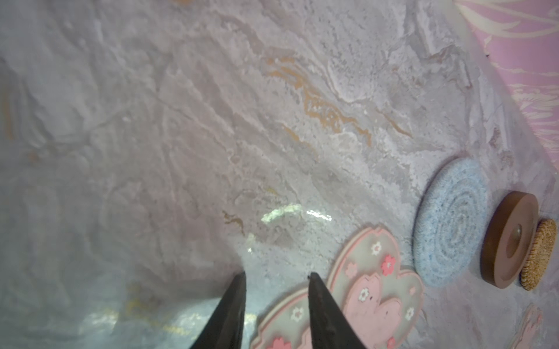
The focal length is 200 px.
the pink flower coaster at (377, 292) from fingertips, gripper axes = Right 3 in, down 2 in, forward 1 in
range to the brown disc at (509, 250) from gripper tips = 12 in
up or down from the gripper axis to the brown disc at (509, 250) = Down
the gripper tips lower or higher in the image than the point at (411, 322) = Higher
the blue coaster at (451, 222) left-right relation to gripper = Right
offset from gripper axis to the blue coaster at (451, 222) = Right 6 in, down 1 in
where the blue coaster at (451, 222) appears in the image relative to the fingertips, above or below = Above
